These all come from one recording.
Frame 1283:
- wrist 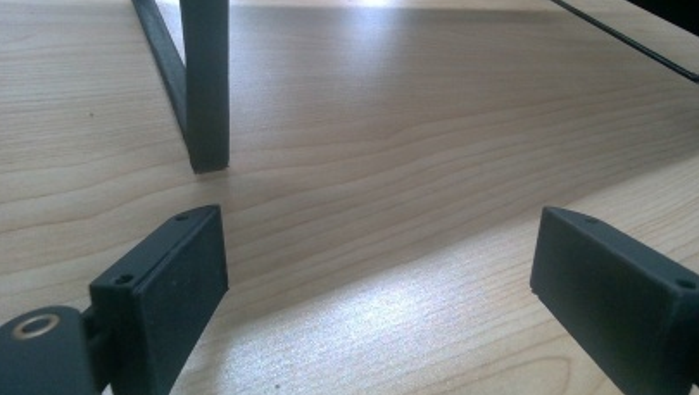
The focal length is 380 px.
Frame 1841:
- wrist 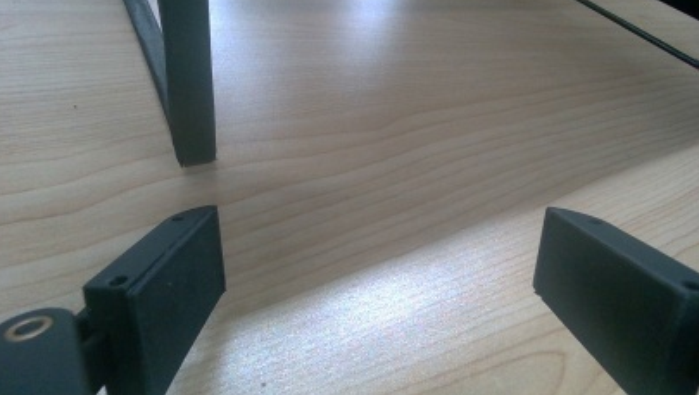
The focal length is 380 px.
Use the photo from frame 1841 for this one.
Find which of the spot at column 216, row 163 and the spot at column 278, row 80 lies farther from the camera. spot at column 278, row 80
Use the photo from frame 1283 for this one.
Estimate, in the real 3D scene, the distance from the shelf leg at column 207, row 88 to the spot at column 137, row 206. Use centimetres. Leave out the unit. 5.1
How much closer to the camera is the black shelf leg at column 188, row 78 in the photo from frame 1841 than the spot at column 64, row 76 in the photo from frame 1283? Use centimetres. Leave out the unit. 5.8
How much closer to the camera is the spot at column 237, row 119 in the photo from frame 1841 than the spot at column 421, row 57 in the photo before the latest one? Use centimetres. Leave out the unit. 9.5
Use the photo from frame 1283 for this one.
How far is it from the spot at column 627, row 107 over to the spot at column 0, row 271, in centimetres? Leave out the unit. 37.3
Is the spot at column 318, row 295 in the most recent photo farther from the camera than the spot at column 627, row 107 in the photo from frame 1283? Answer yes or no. no
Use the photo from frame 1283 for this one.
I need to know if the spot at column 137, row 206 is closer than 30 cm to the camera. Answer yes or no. yes
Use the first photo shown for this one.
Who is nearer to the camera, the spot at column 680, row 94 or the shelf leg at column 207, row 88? shelf leg at column 207, row 88
